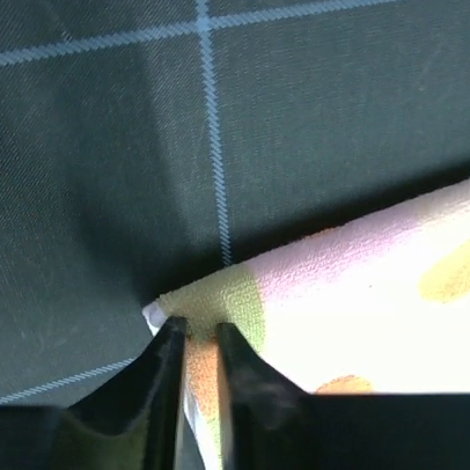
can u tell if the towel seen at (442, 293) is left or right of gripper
Right for the towel seen at (442, 293).

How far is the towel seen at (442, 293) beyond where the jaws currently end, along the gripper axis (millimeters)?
33 mm ahead.

